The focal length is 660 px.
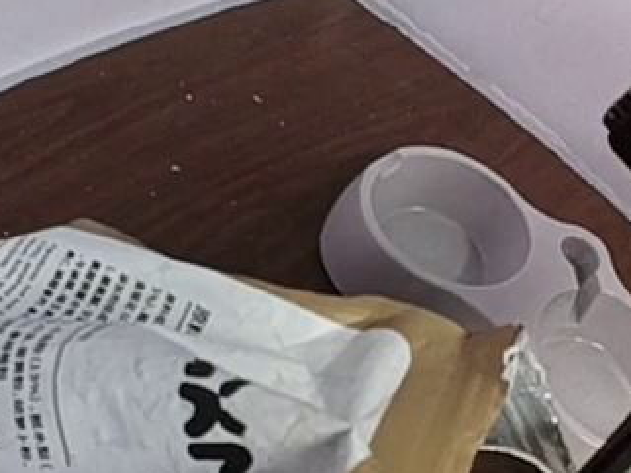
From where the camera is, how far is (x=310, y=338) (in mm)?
167

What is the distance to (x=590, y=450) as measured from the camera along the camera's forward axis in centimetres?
35.7

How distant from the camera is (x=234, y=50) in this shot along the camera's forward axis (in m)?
0.61

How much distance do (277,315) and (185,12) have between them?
1.793ft

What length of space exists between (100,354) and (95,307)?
0.055 feet

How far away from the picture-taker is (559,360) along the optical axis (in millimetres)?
449

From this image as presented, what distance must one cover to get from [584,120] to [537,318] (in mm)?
329

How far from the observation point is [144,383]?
14.7 centimetres

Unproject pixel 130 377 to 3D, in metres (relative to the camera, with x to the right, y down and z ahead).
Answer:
(-0.044, 0.032, 0.148)

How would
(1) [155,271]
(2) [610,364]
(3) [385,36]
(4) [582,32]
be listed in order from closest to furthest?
(1) [155,271], (2) [610,364], (4) [582,32], (3) [385,36]

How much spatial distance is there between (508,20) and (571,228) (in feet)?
0.97

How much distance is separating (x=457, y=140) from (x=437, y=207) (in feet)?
0.36

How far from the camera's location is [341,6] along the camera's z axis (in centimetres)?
70.6

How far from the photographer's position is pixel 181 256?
44.4 centimetres

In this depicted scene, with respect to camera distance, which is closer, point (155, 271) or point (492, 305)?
point (155, 271)

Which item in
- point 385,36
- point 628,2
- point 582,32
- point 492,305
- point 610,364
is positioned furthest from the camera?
point 385,36

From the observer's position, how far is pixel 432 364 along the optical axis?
155mm

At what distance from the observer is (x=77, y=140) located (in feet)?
1.62

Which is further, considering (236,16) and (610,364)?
(236,16)

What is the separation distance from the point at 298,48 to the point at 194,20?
10.8 centimetres

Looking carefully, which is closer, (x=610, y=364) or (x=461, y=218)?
(x=610, y=364)

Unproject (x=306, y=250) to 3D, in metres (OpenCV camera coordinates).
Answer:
(-0.006, 0.010, 0.471)

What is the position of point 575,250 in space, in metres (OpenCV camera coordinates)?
(0.198, 0.008, 0.478)
